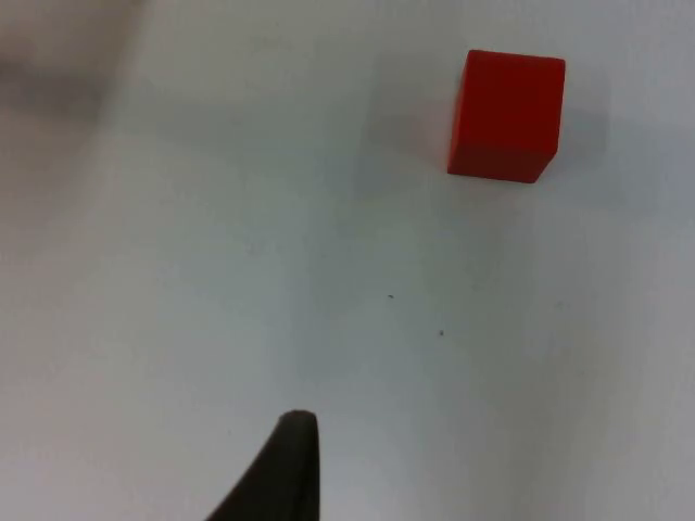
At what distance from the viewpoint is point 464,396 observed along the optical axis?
352 millimetres

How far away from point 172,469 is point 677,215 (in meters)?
0.31

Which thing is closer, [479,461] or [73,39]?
[479,461]

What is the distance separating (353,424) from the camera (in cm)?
35.2

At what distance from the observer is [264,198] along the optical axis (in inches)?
15.01

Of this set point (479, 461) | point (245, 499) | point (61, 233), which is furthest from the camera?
point (61, 233)

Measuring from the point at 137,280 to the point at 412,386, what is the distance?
16.5 centimetres

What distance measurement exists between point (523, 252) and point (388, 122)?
10.9 centimetres

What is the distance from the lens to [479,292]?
364mm

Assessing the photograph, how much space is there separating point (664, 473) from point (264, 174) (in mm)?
267

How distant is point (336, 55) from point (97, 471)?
27.1 cm

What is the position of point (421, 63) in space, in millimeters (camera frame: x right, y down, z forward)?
(45, -128, 394)

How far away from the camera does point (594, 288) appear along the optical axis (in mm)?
361

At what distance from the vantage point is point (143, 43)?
1.331 ft

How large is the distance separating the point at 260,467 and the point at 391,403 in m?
0.27

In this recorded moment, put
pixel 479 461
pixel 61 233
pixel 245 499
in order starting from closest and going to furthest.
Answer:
pixel 245 499 < pixel 479 461 < pixel 61 233

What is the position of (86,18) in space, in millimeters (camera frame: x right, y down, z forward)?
(-160, -161, 411)

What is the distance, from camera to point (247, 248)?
37.5 centimetres

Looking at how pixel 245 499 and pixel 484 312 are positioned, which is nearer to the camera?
pixel 245 499

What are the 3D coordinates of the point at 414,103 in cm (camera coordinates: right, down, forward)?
(4.0, -10.3, 38.9)

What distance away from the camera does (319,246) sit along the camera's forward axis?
37.4 cm

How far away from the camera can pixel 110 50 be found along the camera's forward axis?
40.6cm

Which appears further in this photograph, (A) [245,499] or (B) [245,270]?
(B) [245,270]
